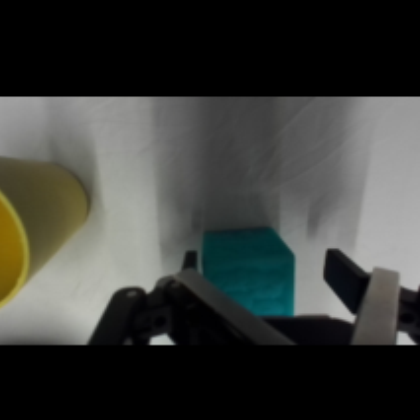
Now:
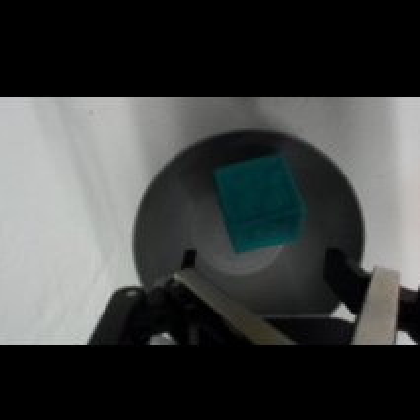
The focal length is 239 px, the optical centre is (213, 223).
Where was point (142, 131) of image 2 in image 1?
out of view
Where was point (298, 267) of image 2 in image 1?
out of view
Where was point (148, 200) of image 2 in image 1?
out of view
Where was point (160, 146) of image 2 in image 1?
out of view
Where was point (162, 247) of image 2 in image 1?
out of view
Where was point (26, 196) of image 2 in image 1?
out of view
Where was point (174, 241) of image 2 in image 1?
out of view
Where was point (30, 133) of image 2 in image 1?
out of view
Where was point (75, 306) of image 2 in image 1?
out of view
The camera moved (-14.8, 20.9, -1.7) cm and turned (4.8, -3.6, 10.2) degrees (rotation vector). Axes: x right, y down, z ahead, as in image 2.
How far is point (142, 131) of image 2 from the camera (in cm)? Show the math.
Match in image 1: out of view, so can't triangulate
Estimated depth ~ 22.2 cm
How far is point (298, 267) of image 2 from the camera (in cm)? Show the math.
Match in image 1: out of view, so can't triangulate
Estimated depth ~ 23.4 cm
